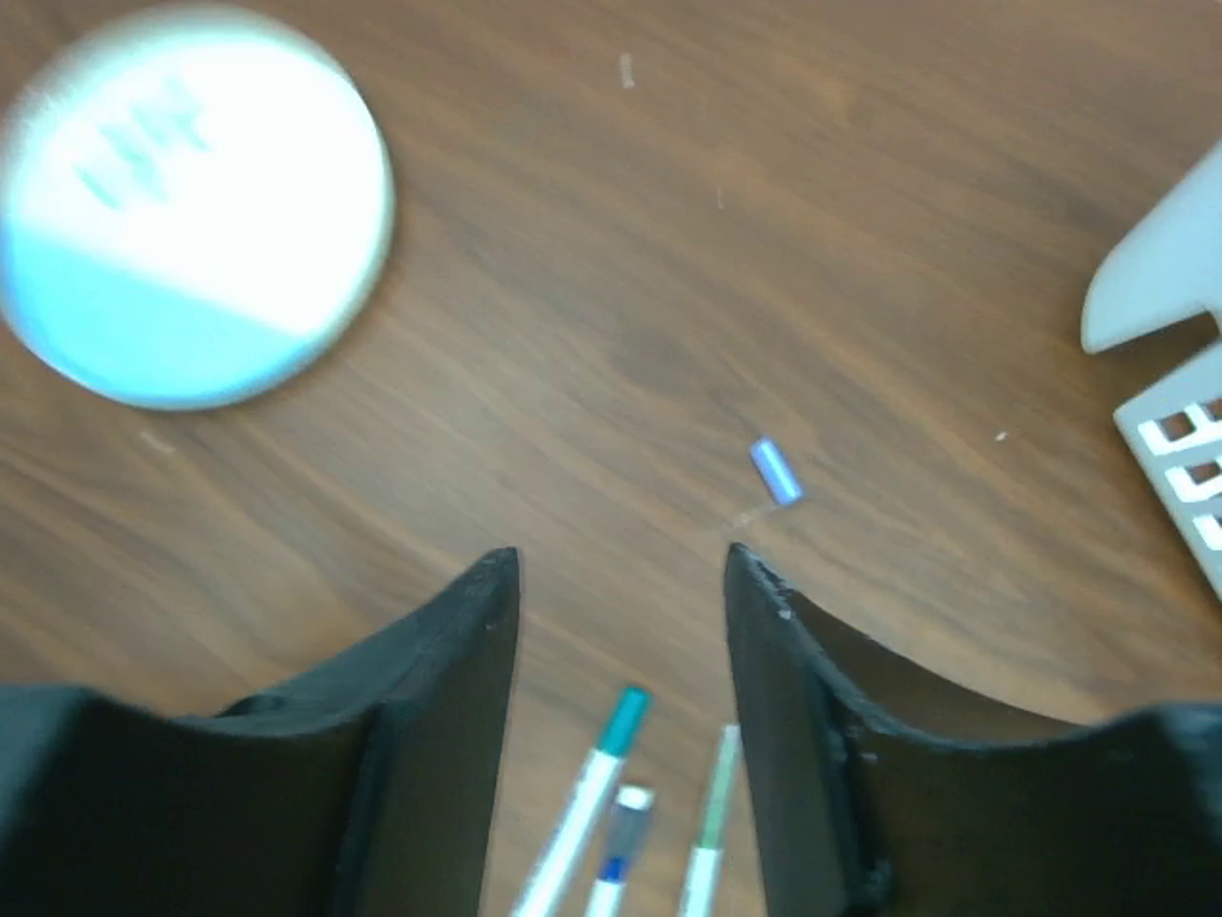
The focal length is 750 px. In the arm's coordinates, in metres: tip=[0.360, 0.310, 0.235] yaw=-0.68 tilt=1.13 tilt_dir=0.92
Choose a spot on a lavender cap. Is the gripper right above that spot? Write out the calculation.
Lavender cap: at (772, 472)
Going straight down, the gripper lands at: (655, 620)
Error right in the image ≈ 0.055 m
Error up in the image ≈ 0.066 m
Image right, in the arm's axes = (cos(yaw), sin(yaw)) = (cos(-0.68), sin(-0.68)) = (0.778, -0.629)
Image up, in the arm's axes = (-sin(yaw), cos(yaw)) = (0.629, 0.778)
Move = error right × image right + error up × image up = 0.055 × (0.778, -0.629) + 0.066 × (0.629, 0.778) = (0.084, 0.017) m
Target = tip + move = (0.360, 0.310) + (0.084, 0.017) = (0.444, 0.327) m
Length of the move = √(0.084² + 0.017²) = 0.086 m
Lined up (within 0.02 m)? 0.086 ≥ 0.02, so no
